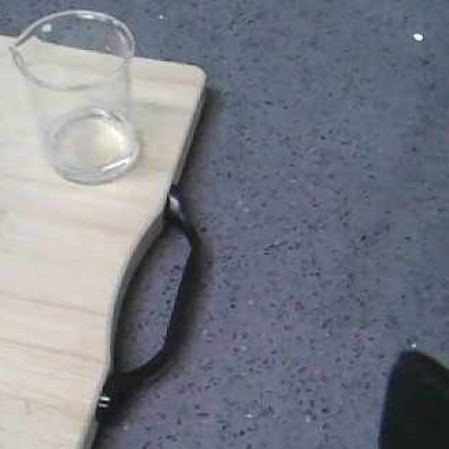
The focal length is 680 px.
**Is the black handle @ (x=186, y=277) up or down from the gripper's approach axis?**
down

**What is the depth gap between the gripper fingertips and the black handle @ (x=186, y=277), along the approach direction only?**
0.159 metres

